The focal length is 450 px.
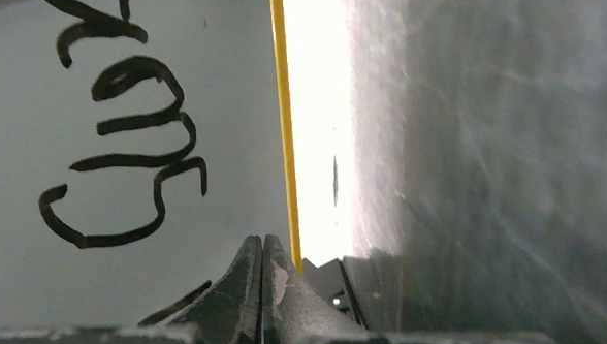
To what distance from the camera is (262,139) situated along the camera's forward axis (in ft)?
0.726

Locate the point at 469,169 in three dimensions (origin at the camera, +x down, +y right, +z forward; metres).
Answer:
(0.000, 0.027, 0.074)

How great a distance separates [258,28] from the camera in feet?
0.645

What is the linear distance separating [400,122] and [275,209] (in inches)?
5.68

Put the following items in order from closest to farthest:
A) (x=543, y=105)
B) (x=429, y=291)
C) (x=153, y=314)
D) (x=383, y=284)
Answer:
(x=543, y=105) → (x=429, y=291) → (x=383, y=284) → (x=153, y=314)

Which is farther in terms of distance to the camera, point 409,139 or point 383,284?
point 383,284

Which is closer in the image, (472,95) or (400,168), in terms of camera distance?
(472,95)

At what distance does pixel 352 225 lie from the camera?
0.177 meters

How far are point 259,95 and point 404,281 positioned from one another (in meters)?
0.122

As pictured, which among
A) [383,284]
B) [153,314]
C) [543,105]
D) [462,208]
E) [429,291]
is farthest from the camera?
[153,314]

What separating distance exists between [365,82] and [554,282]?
0.083 meters

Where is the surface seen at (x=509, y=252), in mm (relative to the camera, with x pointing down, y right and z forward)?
(12, 29, 66)

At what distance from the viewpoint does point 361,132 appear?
0.463 ft

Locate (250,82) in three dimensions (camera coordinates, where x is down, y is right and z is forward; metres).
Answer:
(-0.041, -0.025, 0.207)

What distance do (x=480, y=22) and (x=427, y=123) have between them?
26 millimetres

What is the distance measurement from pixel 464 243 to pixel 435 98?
1.04 inches

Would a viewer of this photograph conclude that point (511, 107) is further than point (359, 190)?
No

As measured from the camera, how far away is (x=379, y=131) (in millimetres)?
122

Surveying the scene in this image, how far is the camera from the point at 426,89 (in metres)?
0.087

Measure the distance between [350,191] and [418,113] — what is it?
0.081 meters

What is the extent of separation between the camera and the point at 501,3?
0.060 m

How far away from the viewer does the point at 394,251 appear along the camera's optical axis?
12.3 cm

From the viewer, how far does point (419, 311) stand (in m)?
0.108
